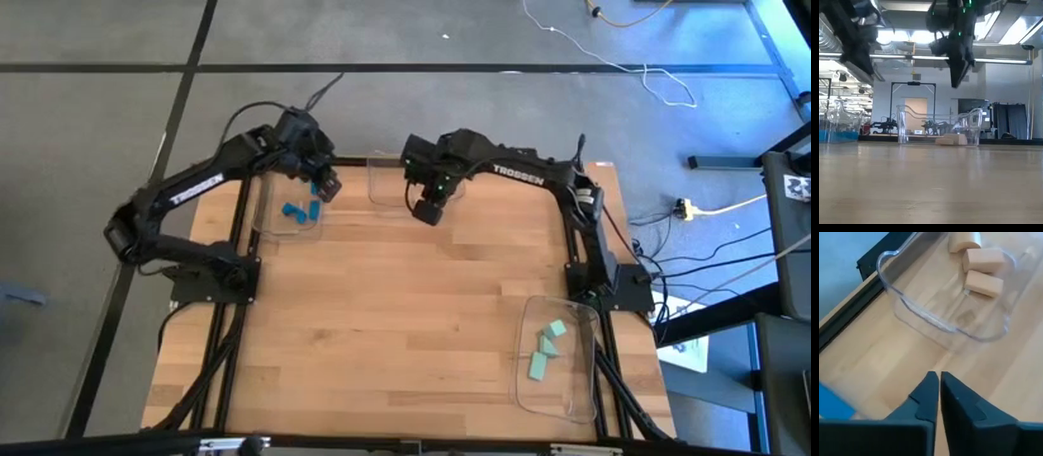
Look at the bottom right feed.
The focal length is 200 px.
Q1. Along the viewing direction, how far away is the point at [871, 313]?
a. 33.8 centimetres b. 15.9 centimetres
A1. a.

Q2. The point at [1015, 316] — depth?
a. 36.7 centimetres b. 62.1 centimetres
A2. a.

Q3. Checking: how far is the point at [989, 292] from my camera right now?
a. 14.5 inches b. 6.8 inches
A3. a.

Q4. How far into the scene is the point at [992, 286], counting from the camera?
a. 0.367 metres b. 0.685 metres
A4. a.

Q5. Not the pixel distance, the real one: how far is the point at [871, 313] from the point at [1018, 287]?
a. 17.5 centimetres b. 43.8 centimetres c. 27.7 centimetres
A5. c.

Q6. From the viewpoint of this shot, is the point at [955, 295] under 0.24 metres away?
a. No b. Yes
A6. a.

